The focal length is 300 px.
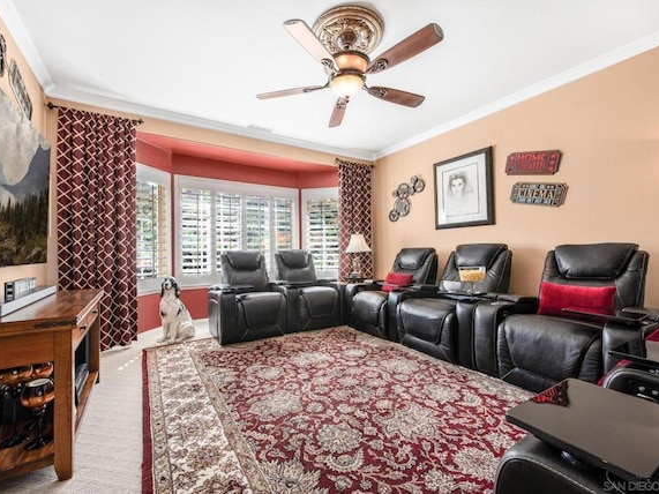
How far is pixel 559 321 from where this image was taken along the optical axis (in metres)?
2.10

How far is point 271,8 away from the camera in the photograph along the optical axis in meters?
2.01

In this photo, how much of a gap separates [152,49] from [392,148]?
3.46 metres

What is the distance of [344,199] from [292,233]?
108 centimetres

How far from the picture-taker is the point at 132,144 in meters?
3.28

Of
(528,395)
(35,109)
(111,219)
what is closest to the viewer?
(528,395)

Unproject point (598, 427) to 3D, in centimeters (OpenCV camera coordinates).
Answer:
(59, 40, 69)

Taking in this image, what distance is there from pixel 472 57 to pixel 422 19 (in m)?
0.72

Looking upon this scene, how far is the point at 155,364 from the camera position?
2.68m

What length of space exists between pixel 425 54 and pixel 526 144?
151cm

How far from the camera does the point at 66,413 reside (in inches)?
53.7

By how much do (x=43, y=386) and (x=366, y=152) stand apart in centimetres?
482

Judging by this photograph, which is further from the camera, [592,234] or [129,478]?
[592,234]

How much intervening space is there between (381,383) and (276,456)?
1035 mm

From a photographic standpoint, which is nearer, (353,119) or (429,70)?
(429,70)

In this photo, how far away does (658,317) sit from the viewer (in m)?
1.83

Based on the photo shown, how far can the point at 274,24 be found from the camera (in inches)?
85.0

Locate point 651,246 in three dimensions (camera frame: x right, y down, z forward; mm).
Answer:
(2513, -5, 2460)

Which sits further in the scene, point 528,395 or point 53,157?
point 53,157

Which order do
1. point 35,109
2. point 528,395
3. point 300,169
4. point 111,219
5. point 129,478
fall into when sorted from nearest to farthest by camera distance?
point 129,478, point 528,395, point 35,109, point 111,219, point 300,169

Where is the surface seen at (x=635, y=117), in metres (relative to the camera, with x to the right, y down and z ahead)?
(2.46, -1.05, 2.53)

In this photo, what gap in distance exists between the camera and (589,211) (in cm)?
279

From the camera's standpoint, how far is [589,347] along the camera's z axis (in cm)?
188
